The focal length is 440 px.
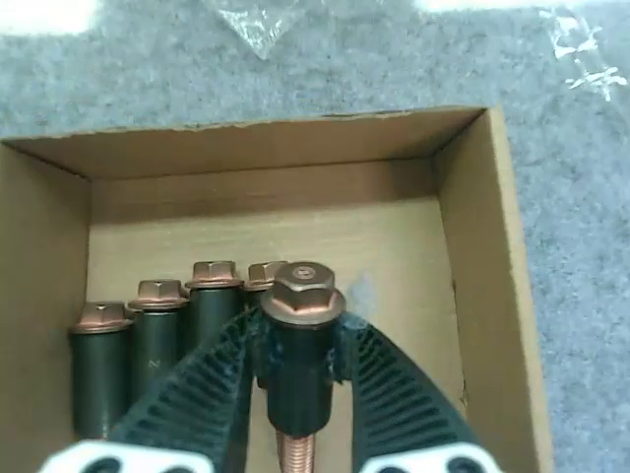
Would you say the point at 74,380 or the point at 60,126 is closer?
the point at 74,380

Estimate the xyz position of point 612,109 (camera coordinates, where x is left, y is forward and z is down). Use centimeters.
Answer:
(-12.7, 19.7, -5.6)

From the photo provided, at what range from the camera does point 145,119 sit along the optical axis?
0.183 meters

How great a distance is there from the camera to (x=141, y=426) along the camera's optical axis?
0.082 m

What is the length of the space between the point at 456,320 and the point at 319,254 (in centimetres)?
6.1

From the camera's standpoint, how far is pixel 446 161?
171mm

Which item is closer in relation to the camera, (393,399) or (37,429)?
(393,399)

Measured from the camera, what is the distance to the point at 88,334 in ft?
0.499

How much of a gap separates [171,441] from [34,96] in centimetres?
16.8

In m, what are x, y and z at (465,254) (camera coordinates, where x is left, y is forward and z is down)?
(-0.051, 0.163, 0.006)

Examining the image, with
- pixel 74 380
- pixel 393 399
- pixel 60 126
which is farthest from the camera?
pixel 60 126

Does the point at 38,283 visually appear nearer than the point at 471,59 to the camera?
Yes

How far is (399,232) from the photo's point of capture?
0.595 feet

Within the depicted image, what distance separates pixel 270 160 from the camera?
0.170 m

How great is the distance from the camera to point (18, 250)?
5.10 inches

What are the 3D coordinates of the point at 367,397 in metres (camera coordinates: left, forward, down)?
(-0.009, 0.093, 0.034)

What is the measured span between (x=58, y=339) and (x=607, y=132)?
0.758 feet

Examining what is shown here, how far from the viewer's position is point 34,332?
0.134 meters

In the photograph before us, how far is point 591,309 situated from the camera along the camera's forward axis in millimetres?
185

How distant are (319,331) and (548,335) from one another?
11.8 cm

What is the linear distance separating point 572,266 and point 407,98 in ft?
0.326

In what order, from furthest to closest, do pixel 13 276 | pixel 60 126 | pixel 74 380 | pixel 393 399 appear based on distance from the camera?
pixel 60 126 → pixel 74 380 → pixel 13 276 → pixel 393 399

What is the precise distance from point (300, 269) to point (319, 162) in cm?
7.0
